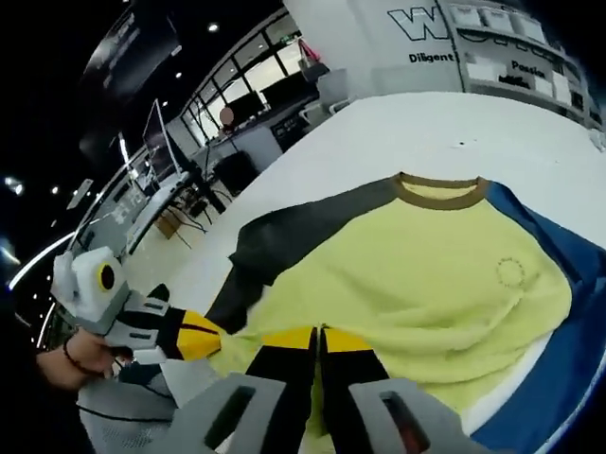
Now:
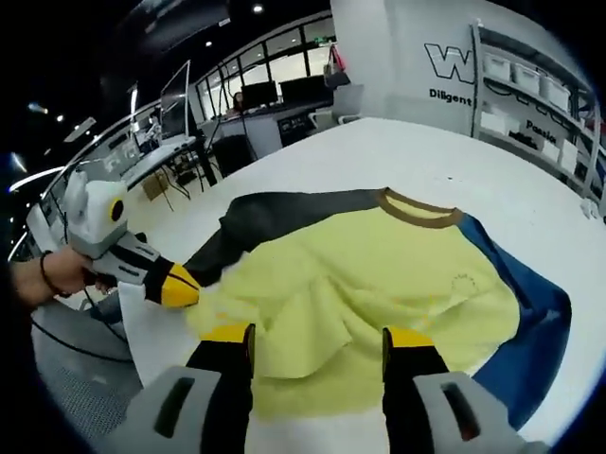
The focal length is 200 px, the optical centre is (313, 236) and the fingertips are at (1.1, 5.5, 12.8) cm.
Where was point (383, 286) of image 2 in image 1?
[423, 295]
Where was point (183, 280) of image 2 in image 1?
[198, 327]
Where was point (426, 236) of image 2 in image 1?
[456, 221]
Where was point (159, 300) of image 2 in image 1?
[180, 356]
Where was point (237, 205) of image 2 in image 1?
[246, 235]
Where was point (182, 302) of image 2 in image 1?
[204, 351]
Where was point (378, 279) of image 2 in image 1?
[416, 288]
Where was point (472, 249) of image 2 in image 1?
[509, 223]
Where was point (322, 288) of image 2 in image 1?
[357, 311]
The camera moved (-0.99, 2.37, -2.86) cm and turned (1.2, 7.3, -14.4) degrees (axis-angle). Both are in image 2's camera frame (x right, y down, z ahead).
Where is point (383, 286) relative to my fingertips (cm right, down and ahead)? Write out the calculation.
In image 1: (423, 295)
Lens distortion: too large to triangulate
Depth by eye ≈ 18.6 cm
Right of the camera ≈ 6.9 cm
Down from the camera ≈ 5.0 cm
Offset = (right, down, depth) - fingertips = (6.9, 5.0, 18.6) - (1.1, 5.5, 12.8) = (5.8, -0.5, 5.8) cm
Between the fingers? no
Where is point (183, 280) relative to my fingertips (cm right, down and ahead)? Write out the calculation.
In image 1: (198, 327)
Lens distortion: too large to triangulate
Depth by eye ≈ 17.6 cm
Right of the camera ≈ -13.8 cm
Down from the camera ≈ 4.7 cm
Offset = (right, down, depth) - fingertips = (-13.8, 4.7, 17.6) - (1.1, 5.5, 12.8) = (-14.9, -0.8, 4.8) cm
Between the fingers? no
